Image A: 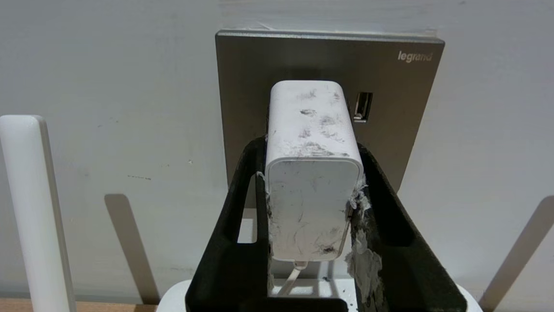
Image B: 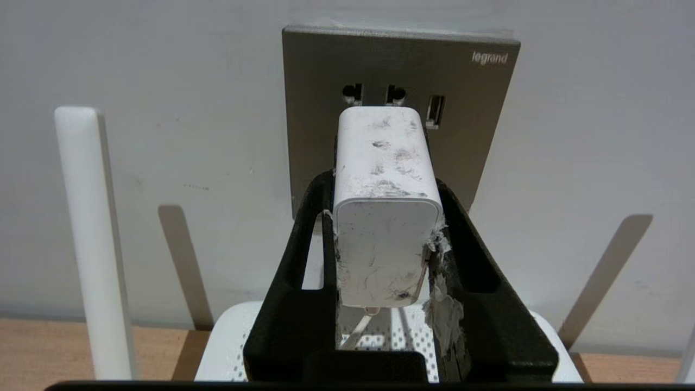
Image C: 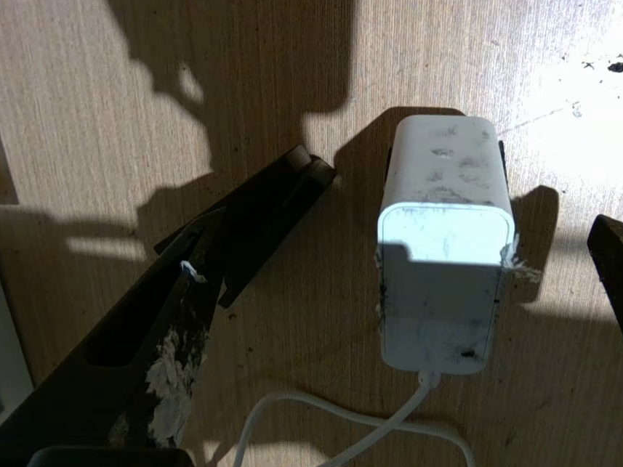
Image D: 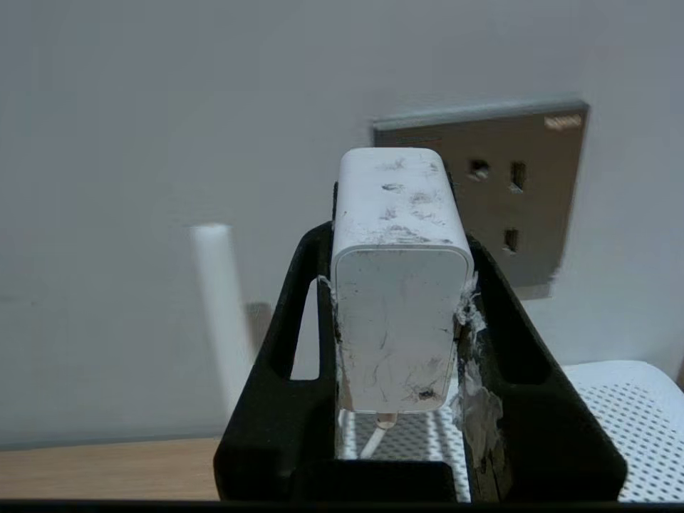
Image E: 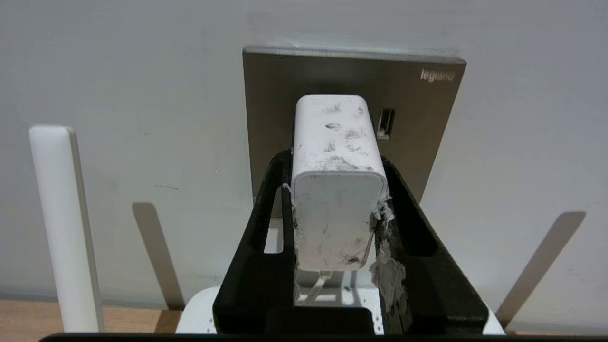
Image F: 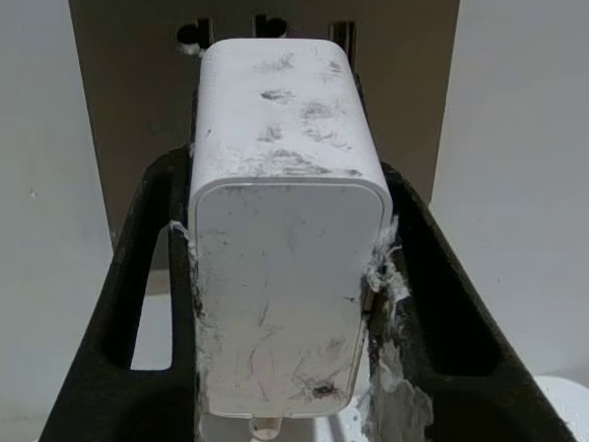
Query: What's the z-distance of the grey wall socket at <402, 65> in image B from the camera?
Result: I'd say 0.137 metres.
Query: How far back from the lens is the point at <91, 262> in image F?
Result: Maybe 0.181 metres.
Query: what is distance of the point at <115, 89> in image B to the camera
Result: It's 0.149 metres away.
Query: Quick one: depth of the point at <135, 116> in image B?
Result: Depth: 0.154 metres.
